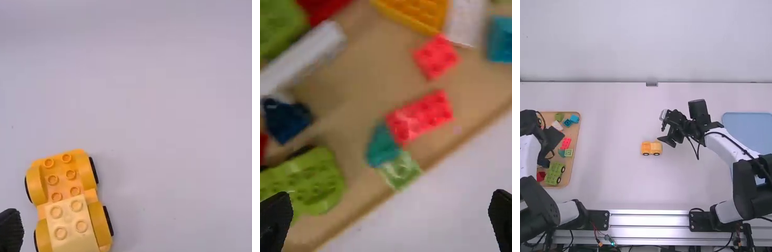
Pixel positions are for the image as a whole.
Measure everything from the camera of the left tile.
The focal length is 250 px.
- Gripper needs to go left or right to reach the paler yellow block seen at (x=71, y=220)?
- From what I can see, left.
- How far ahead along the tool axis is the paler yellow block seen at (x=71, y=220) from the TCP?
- Roughly 2.6 inches.
